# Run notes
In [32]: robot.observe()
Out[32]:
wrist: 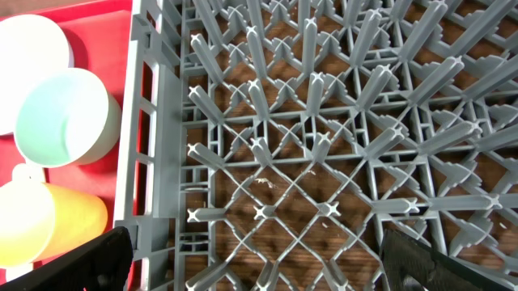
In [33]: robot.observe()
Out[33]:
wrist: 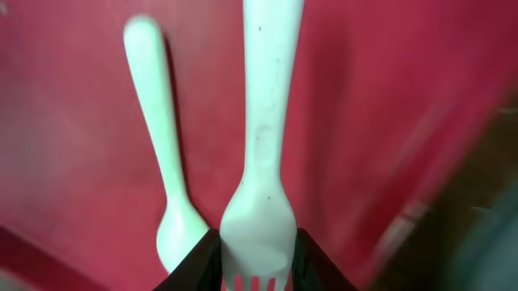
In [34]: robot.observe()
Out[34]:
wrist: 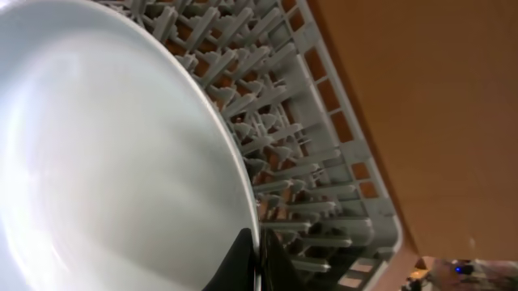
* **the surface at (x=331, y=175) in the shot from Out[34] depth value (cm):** 44
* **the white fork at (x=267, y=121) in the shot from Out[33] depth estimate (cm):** 8
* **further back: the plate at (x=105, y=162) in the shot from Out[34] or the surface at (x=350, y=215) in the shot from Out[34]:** surface at (x=350, y=215) in the shot from Out[34]
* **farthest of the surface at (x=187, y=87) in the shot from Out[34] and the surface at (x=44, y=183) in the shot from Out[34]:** surface at (x=44, y=183) in the shot from Out[34]
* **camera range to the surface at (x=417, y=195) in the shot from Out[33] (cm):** 16
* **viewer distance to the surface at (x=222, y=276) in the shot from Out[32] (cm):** 24
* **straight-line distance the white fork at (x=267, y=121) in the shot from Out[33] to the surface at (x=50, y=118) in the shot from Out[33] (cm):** 15
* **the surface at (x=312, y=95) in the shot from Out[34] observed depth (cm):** 41
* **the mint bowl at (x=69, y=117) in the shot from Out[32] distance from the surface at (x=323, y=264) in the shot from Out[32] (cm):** 35
